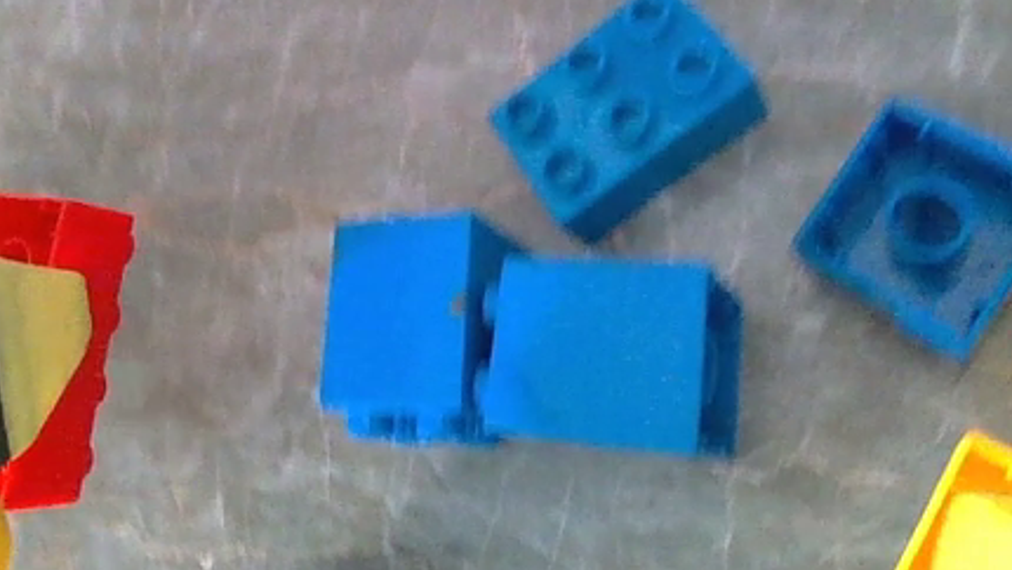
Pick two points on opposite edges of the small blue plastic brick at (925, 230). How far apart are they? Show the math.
Actual size ~ 3.3 cm
Edges: (874, 307), (988, 137)
Apparent size = sqrt((988 - 874)**2 + (307 - 137)**2) = 205 px
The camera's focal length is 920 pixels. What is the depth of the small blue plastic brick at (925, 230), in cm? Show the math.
Distance from the camera = focal length * actual size / apparent size = 920 * 3.3 / 205 = 14.8 cm
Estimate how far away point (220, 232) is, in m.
0.248
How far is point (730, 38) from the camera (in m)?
0.200
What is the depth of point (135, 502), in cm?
23.2
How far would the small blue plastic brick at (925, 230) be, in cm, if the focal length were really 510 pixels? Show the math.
Distance from the camera = focal length * actual size / apparent size = 510 * 3.3 / 205 = 8.2 cm
